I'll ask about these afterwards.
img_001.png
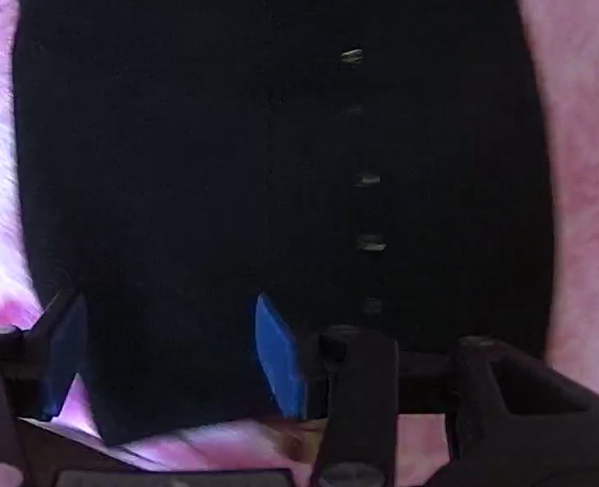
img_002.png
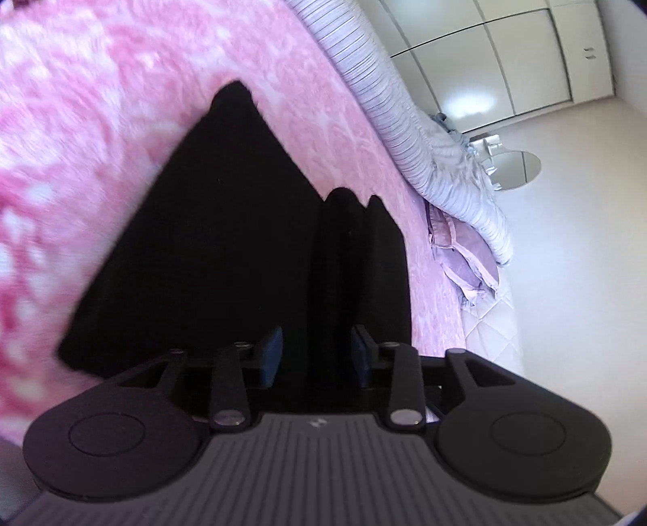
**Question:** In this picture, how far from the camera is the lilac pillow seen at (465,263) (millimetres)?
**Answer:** 1079 mm

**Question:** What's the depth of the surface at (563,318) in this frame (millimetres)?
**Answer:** 1089 mm

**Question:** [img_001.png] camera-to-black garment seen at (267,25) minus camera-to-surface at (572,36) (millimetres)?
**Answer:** -178 mm

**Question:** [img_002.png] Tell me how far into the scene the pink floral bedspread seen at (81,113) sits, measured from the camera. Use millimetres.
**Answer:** 123 mm

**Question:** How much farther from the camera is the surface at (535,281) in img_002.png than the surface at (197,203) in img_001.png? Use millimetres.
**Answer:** 943 mm

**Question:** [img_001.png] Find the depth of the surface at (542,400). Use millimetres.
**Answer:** 88 mm

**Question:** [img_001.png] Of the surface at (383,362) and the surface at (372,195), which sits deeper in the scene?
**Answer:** The surface at (372,195)

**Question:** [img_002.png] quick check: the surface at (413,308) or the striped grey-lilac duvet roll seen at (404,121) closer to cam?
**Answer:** The surface at (413,308)

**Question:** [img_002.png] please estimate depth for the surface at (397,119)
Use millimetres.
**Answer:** 748 mm

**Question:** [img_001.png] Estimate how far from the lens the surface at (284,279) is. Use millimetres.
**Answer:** 342 mm

